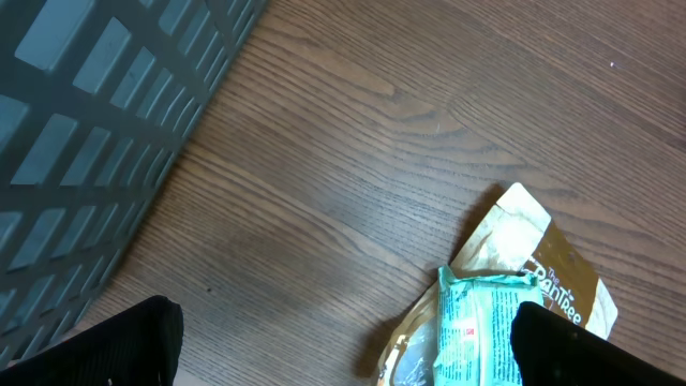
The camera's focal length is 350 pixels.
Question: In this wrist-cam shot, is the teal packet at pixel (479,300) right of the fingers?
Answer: Yes

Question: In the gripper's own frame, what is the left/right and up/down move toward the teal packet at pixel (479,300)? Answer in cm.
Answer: 9.8 centimetres right, 10.7 centimetres down

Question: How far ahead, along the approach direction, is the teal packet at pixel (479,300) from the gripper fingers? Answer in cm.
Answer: 12.0 centimetres

